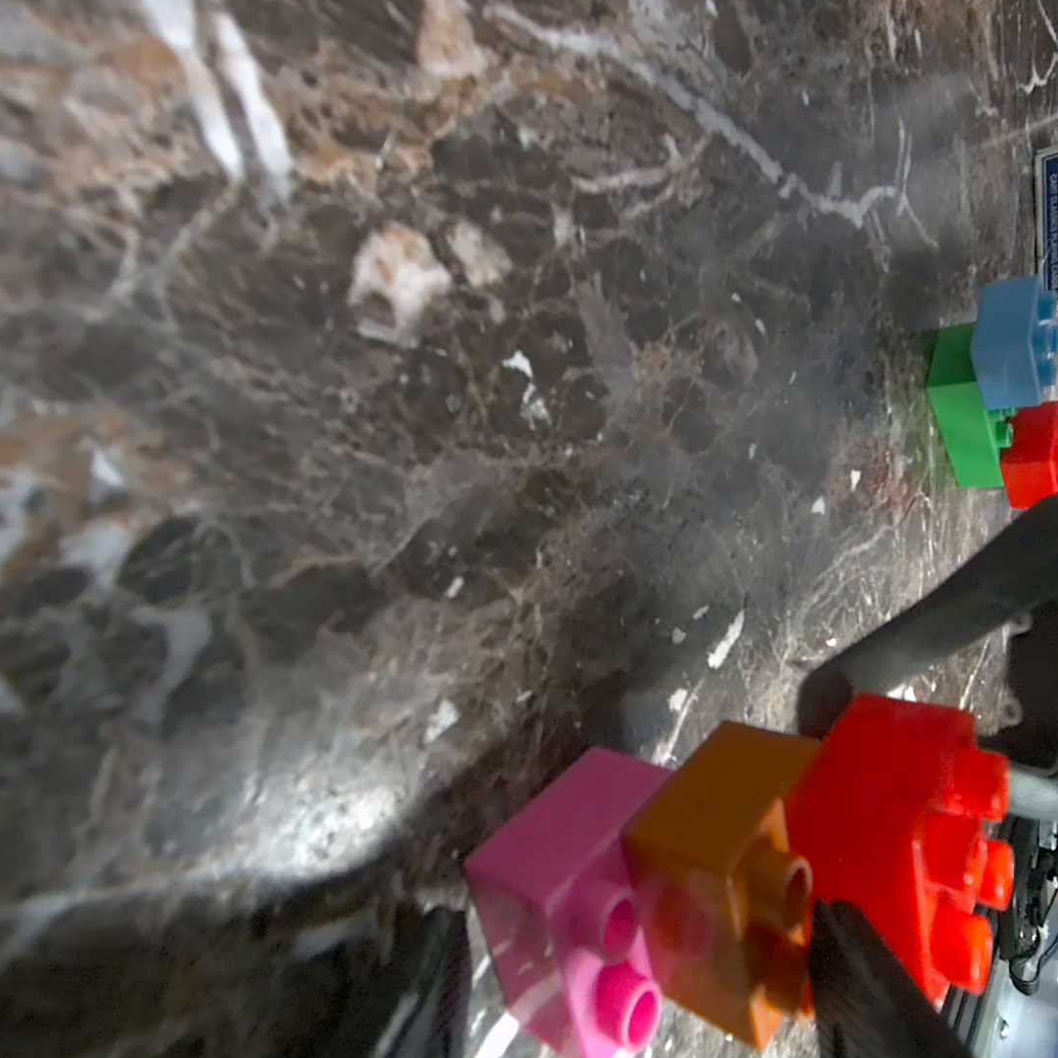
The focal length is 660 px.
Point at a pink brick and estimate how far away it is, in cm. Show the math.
Pixel: (548, 876)
Edge pixels: (477, 909), (637, 914)
Span in pixels = √((637 − 477)² + (914 − 909)²) = 160 px
Actual span ≈ 2.4 cm
Distance = focal length × actual span / span in pixels = 660 × 2.4 / 160 = 9.9 cm
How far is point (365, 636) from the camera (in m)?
0.089
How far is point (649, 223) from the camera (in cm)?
13.2
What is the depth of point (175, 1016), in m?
0.073
